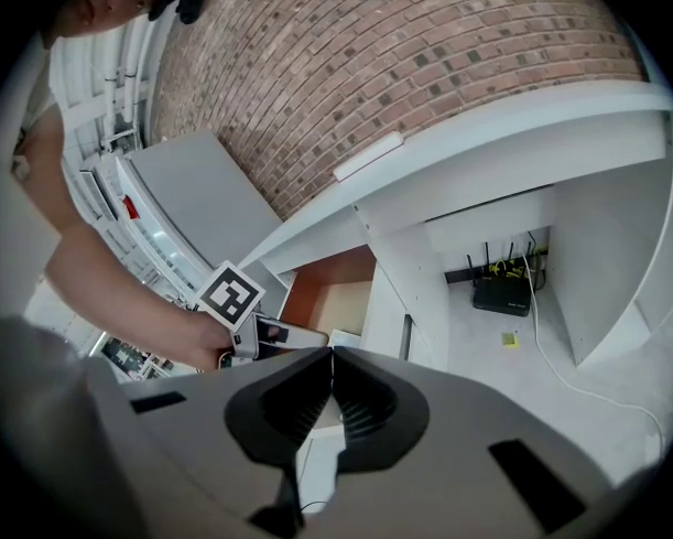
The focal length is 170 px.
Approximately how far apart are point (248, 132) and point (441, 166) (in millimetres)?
1046

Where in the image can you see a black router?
(501,295)

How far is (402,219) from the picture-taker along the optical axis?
0.693 ft

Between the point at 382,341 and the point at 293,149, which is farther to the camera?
the point at 293,149

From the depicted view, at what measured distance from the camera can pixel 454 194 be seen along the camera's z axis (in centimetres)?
15.8

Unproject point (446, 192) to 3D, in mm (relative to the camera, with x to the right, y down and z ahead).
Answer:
(126, -88, 161)

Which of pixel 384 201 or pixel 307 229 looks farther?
pixel 307 229

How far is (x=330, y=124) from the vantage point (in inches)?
22.46

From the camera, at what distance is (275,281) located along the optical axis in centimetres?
86.7

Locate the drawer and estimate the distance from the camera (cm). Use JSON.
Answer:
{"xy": [328, 302], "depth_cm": 48.1}

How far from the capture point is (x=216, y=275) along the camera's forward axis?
0.557 feet

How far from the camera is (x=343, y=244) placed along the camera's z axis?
0.898 feet

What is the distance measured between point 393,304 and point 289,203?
0.900m

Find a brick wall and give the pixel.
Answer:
(427, 66)

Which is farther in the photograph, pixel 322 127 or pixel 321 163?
pixel 321 163

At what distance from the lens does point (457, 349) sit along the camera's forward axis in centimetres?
56.4

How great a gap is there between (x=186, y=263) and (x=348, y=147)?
2.969ft

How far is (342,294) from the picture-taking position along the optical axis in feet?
1.510

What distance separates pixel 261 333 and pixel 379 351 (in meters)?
0.177

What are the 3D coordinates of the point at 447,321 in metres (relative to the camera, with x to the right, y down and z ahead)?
(0.493, 0.230, 0.641)
